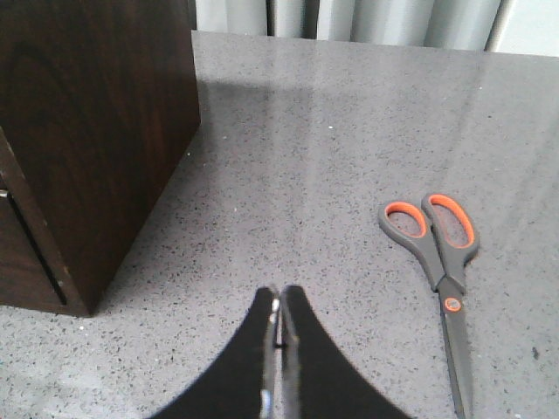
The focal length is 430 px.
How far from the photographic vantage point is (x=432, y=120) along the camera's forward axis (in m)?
0.495

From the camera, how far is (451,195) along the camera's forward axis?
399 mm

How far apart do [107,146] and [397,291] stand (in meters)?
0.227

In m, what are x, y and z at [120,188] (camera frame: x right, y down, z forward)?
(-0.115, -0.008, 0.306)

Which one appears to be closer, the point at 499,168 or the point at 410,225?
the point at 410,225

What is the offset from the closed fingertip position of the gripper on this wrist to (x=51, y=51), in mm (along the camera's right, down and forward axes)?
(-115, -105, 96)

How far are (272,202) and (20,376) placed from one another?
22.0cm

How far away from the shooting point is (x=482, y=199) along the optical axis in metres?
0.395

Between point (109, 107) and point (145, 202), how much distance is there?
0.324ft

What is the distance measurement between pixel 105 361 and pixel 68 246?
0.256ft

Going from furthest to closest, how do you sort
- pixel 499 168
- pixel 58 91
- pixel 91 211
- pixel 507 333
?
pixel 499 168
pixel 507 333
pixel 91 211
pixel 58 91

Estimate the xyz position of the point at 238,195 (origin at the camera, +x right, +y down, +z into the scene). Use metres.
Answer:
(-0.041, -0.004, 0.390)

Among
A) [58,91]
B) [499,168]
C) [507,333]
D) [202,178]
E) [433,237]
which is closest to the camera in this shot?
[58,91]

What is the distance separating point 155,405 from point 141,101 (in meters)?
0.205

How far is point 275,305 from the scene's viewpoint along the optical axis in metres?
0.100

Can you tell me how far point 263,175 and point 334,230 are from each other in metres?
0.096

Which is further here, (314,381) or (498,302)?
(498,302)

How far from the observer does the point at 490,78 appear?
1.881ft

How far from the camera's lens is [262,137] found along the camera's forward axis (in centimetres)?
46.0

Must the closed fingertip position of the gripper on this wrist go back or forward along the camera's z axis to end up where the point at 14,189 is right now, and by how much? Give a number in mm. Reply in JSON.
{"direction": "forward", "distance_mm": 95}

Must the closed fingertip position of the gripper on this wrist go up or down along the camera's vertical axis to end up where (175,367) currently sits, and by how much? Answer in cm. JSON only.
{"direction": "down", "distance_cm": 7.3}

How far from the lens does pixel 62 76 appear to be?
0.224m

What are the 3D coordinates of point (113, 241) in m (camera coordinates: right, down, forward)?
(-0.121, 0.030, 0.309)

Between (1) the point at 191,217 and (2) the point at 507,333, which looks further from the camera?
(1) the point at 191,217

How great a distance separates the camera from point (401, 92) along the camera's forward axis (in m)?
0.542

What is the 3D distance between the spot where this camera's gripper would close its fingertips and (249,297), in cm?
19.8

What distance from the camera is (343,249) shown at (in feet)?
1.135
